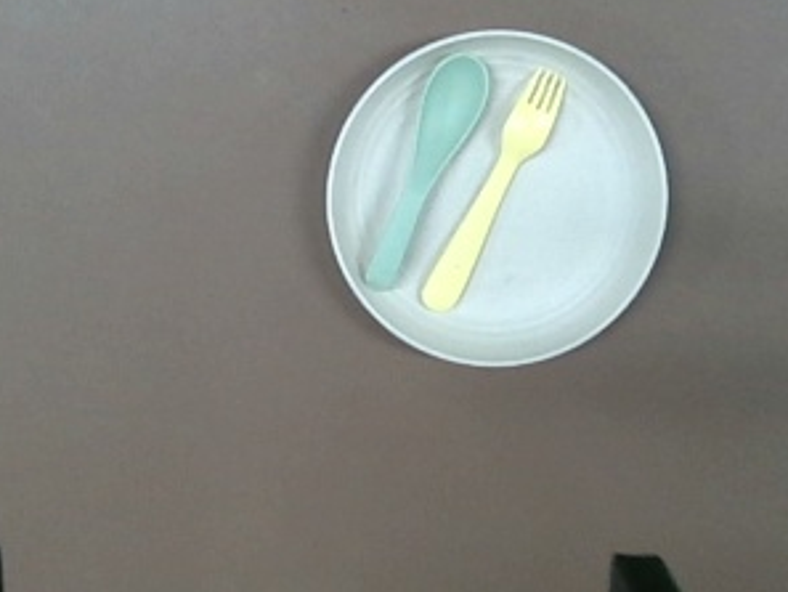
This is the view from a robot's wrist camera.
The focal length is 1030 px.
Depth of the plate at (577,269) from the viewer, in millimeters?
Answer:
About 630 mm.
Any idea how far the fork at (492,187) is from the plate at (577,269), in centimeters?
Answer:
About 7.5 cm.
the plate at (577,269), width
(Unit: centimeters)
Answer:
About 20.4 cm.
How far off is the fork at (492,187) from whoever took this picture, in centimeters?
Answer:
About 61.5 cm.
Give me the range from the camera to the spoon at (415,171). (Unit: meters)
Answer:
About 0.616 m.
